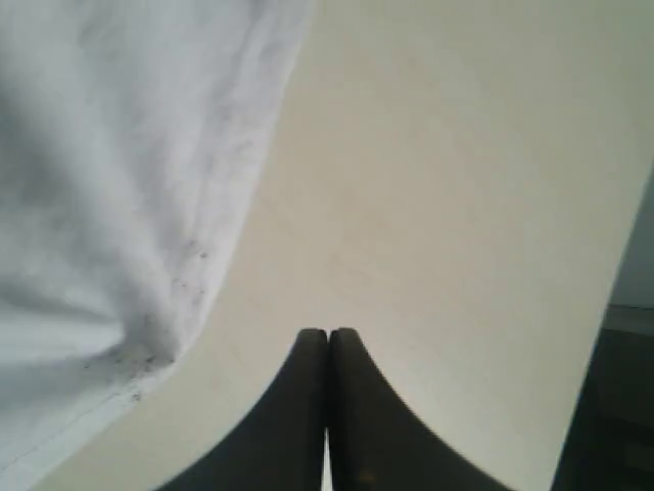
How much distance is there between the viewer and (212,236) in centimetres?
18.2

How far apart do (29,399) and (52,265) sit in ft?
0.131

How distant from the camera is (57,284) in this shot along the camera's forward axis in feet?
0.505

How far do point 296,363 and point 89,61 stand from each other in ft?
0.383

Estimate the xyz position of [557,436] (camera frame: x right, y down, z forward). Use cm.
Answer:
(14.8, 13.4, 32.4)

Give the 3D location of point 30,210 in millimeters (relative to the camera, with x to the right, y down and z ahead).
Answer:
(-86, -5, 148)

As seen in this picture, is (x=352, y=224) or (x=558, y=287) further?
(x=558, y=287)

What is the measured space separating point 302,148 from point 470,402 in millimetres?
168

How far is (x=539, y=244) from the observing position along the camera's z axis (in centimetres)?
31.0

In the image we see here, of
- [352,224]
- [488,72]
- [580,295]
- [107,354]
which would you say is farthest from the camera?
[580,295]

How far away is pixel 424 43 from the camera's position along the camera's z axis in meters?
0.243

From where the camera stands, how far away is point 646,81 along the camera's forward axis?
1.287 feet

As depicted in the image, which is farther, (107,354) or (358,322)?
(358,322)

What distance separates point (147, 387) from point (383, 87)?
157mm

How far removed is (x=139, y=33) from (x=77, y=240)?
69mm

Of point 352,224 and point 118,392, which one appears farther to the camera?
point 352,224

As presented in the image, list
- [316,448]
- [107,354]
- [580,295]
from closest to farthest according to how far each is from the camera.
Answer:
[316,448]
[107,354]
[580,295]

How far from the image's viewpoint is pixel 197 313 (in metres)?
0.180

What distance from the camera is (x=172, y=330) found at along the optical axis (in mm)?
175

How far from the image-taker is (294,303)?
205 mm

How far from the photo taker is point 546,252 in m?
0.315

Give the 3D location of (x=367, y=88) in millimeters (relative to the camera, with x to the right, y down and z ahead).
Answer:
(19, -61, 223)

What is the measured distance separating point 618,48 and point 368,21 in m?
0.240
